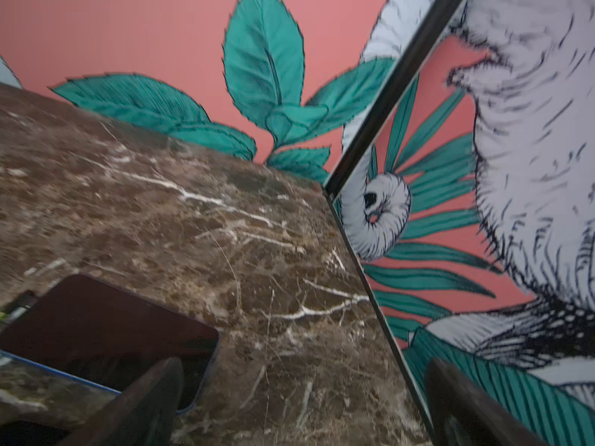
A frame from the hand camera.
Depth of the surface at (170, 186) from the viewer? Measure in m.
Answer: 0.372 meters
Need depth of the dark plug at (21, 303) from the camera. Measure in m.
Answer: 0.202 meters
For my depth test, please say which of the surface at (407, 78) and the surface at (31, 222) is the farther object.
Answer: the surface at (407, 78)
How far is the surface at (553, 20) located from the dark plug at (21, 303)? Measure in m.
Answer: 0.629 meters
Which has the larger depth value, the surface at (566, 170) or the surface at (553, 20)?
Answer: the surface at (553, 20)
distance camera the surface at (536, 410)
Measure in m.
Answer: 0.254 meters
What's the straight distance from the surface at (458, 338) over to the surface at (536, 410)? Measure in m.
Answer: 0.094 meters
